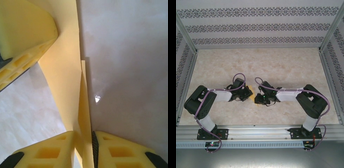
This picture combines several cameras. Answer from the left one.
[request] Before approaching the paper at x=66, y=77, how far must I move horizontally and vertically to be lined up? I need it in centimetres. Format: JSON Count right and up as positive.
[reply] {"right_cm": -1.2, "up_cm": 3.7}
